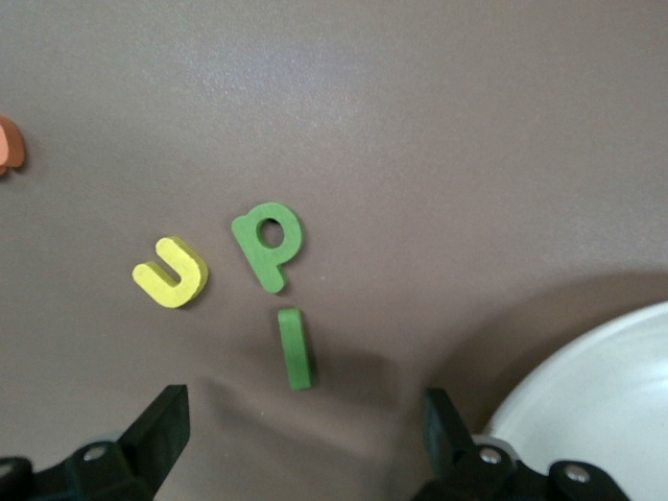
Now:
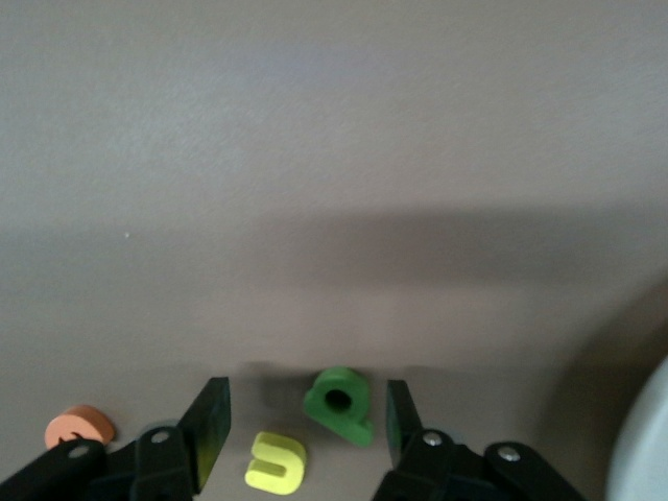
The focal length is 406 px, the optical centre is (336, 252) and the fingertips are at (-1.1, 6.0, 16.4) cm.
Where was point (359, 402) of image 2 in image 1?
[289, 243]
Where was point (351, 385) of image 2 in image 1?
[292, 222]
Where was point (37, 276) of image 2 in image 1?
out of view
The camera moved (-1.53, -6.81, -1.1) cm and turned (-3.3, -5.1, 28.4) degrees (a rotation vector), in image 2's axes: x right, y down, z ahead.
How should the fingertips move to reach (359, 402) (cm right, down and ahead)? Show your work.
Same point in image 1: (289, 243)
Lens distortion: small
Corrected for the turn = (289, 243) rotated by (3.3, 5.1, -28.4) degrees = (320, 235)
Parallax in y = 235 - 402 = -167 px
Pixels from centre = 235 - 252 = -17 px
Depth = (focal length * move down - pixels from centre * move ahead) / parallax = (406 * (-6.81) - (-17) * (-1.1)) / (-167) = (-2764.86 - 18.7) / (-167) = -2783.56 / (-167) = 16.7 cm
Right of the camera = (x - centre x) * depth / focal length = (359 - 336) * 16.7 / 406 = 0.9 cm
Down from the camera = (y - centre y) * depth / focal length = (402 - 252) * 16.7 / 406 = 6.2 cm
Offset = (right, down, depth) - fingertips = (0.9, 6.2, 16.7) - (-1.1, 6.0, 16.4) = (2.0, 0.2, 0.3) cm
Between the fingers? maybe
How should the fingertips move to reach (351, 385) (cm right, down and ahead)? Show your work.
Same point in image 1: (292, 222)
Lens distortion: small
Corrected for the turn = (292, 222) rotated by (3.3, 5.1, -28.4) degrees = (312, 215)
Parallax in y = 215 - 385 = -170 px
Pixels from centre = 215 - 252 = -37 px
Depth = (focal length * move down - pixels from centre * move ahead) / parallax = (406 * (-6.81) - (-37) * (-1.1)) / (-170) = (-2764.86 - 40.7) / (-170) = -2805.56 / (-170) = 16.5 cm
Right of the camera = (x - centre x) * depth / focal length = (351 - 336) * 16.5 / 406 = 0.6 cm
Down from the camera = (y - centre y) * depth / focal length = (385 - 252) * 16.5 / 406 = 5.4 cm
Offset = (right, down, depth) - fingertips = (0.6, 5.4, 16.5) - (-1.1, 6.0, 16.4) = (1.7, -0.6, 0.1) cm
Between the fingers? yes
